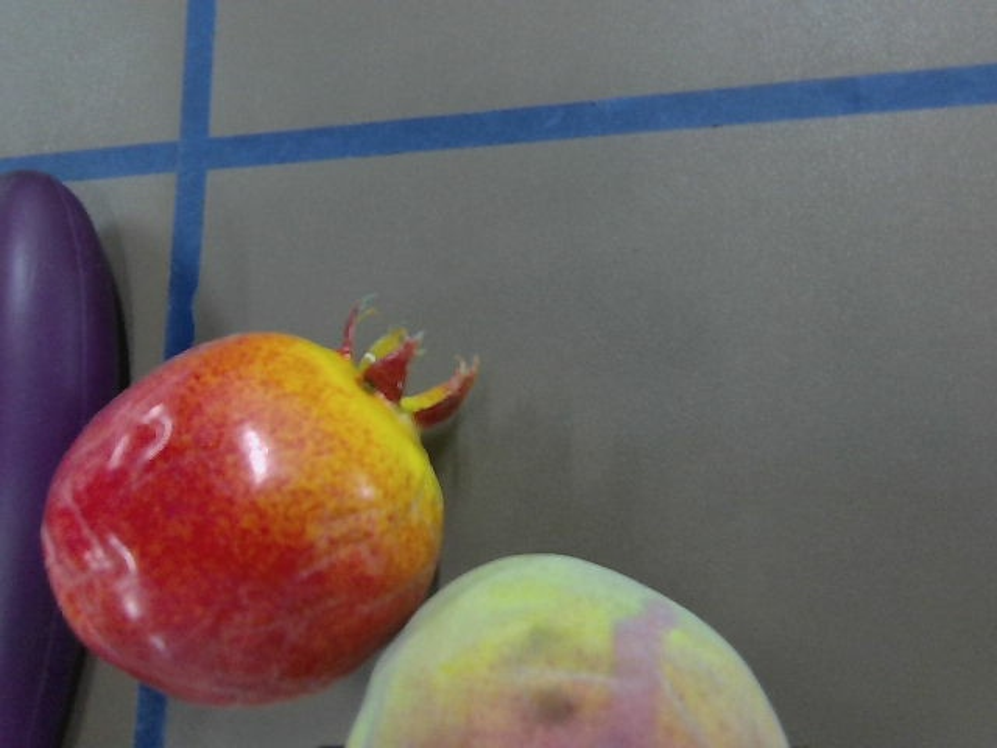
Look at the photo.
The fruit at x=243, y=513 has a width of 7.4 cm.
